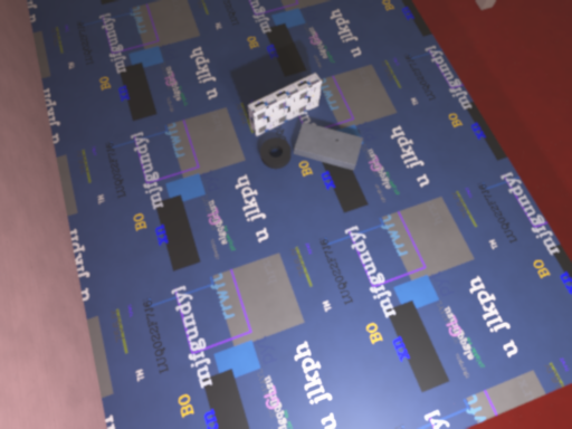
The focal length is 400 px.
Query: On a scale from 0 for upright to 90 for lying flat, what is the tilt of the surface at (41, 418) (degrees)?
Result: 0°
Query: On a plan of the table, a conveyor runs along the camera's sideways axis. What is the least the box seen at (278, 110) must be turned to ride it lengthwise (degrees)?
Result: 30°
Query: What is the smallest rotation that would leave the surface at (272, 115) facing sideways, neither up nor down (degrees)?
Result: 0°
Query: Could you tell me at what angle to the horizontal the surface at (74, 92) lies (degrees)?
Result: 0°
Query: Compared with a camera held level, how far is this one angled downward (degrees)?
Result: 70°
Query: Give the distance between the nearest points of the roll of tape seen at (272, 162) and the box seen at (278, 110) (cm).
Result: 3.1 cm
